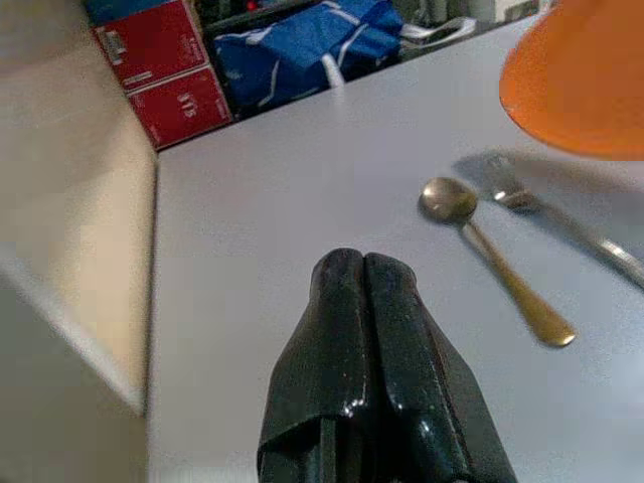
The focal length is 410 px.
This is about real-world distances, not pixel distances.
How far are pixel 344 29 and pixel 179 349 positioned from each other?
0.680 m

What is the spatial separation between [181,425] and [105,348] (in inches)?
2.70

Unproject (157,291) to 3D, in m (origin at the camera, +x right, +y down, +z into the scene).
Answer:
(-0.153, 0.046, 0.368)

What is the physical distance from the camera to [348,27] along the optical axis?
768 millimetres

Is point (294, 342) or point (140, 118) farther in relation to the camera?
point (140, 118)

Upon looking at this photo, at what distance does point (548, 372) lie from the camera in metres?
0.215

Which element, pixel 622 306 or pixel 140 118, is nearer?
pixel 622 306

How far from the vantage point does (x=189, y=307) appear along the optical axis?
0.337m

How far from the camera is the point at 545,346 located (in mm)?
227

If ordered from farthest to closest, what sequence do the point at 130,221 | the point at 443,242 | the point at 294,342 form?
the point at 130,221
the point at 443,242
the point at 294,342

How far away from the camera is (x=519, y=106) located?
0.357 meters

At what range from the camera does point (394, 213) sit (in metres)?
0.368

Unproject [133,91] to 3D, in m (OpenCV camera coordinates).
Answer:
(-0.331, -0.256, 0.698)

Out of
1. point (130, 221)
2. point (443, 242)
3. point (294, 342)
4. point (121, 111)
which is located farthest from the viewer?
point (121, 111)

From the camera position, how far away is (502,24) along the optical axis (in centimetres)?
83.3

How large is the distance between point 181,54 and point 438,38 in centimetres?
52.9

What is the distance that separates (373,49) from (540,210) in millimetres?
608

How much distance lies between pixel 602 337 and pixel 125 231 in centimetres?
39.1

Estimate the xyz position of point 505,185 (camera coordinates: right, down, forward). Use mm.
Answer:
(156, -48, 356)

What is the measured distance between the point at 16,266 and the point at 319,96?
2.045 feet

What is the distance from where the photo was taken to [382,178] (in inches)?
16.86

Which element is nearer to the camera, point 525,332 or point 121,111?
point 525,332

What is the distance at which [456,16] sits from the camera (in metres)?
0.966
